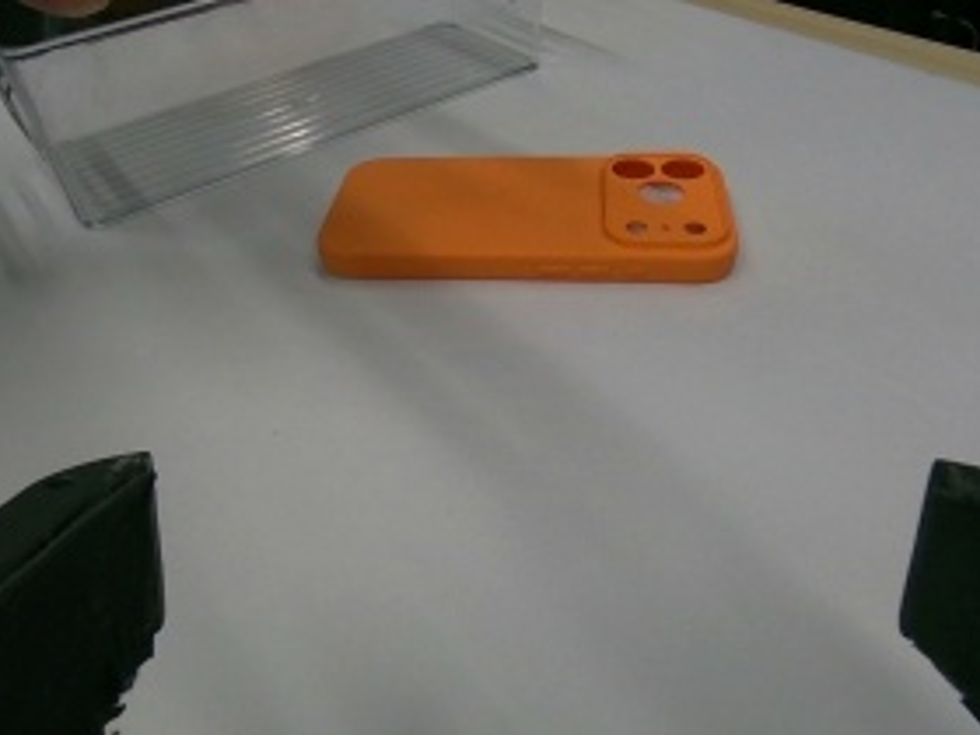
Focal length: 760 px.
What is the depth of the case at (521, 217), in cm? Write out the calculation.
Physical size ≈ 15.2 cm
Opposite edges: (327, 217), (733, 217)
Apparent size = 733 − 327 = 406 px
Depth = focal length × physical size / apparent size = 760 × 15.2 / 406 = 28.5 cm
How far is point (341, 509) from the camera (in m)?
0.211
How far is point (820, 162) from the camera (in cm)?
31.9
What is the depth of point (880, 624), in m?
0.173
